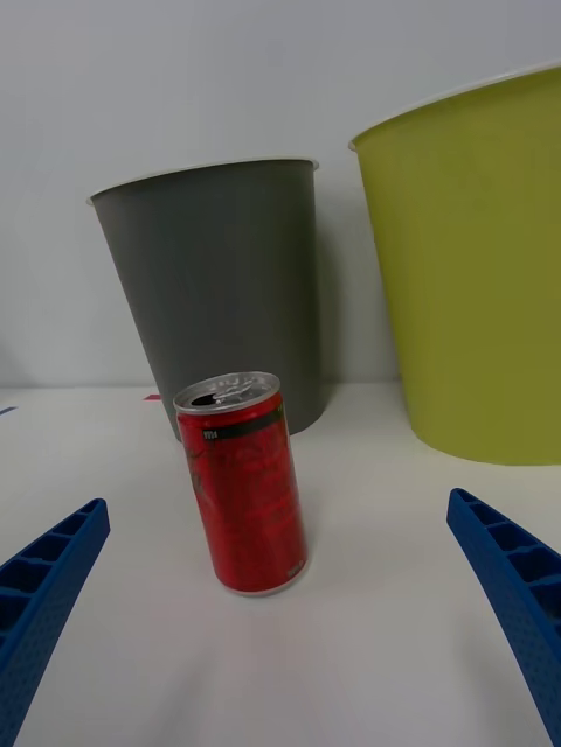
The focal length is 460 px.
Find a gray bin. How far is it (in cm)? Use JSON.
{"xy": [215, 286], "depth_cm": 35.3}
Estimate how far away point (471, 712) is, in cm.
16.2
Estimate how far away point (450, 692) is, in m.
0.17
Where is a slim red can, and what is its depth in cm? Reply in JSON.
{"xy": [246, 481], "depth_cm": 20.9}
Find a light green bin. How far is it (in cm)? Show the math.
Location: (473, 270)
Edges: (455, 96), (455, 455)
Size in the image = 455 - 96 = 359 px
Real size ≈ 22.7 cm
Depth = focal length × real size / size in the image = 460 × 22.7 / 359 = 29.1 cm
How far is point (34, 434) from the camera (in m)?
0.53
